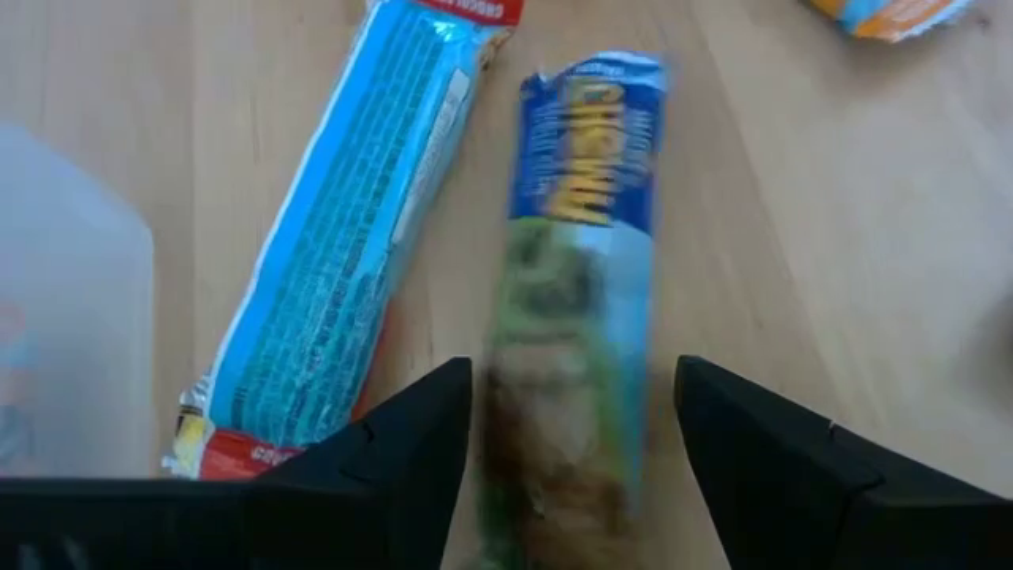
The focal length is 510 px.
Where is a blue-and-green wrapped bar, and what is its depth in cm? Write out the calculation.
Position in the image: (575, 301)
Edge pixels: (495, 307), (650, 315)
Span in pixels = sqrt((650 - 495)**2 + (315 - 307)**2) = 155 px
Actual span ~ 3.1 cm
Distance from the camera = focal length * actual span / span in pixels = 510 * 3.1 / 155 = 10.2 cm
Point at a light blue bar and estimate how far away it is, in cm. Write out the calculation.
Position in the image: (350, 239)
Edge pixels: (286, 199), (410, 248)
Span in pixels = sqrt((410 - 286)**2 + (248 - 199)**2) = 133 px
Actual span ~ 2.8 cm
Distance from the camera = focal length * actual span / span in pixels = 510 * 2.8 / 133 = 10.7 cm
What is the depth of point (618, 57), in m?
0.111
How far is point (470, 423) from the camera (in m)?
0.111
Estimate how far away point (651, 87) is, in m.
0.108
